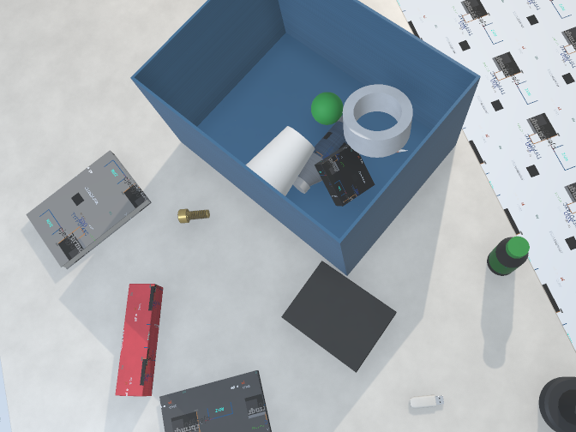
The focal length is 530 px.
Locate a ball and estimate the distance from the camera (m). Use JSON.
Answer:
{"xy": [327, 108], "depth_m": 0.893}

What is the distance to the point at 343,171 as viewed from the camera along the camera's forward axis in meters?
0.860

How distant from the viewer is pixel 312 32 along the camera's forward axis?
94.7 centimetres

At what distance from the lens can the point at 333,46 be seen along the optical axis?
0.933 metres

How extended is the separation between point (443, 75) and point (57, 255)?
2.331 ft

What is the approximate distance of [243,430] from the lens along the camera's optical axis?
32.07 inches

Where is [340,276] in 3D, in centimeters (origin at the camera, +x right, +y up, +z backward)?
(8.6, -9.8, -85.1)

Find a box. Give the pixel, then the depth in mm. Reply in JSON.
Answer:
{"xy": [140, 340], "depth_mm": 854}

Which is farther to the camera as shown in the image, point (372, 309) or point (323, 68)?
point (323, 68)

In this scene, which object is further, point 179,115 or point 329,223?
point 329,223

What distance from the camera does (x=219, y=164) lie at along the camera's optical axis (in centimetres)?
86.1

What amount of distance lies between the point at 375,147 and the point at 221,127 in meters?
0.315

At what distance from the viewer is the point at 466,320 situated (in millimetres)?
823

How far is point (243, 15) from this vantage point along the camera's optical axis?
2.925 feet

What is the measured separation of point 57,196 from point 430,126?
682mm

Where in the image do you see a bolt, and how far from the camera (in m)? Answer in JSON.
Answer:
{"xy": [192, 215], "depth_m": 0.927}

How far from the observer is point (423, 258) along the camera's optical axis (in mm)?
862

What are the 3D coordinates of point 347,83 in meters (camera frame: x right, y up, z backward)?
(0.111, 0.246, -0.976)

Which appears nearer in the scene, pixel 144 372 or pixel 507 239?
pixel 507 239

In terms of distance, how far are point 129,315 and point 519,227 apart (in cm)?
137.1
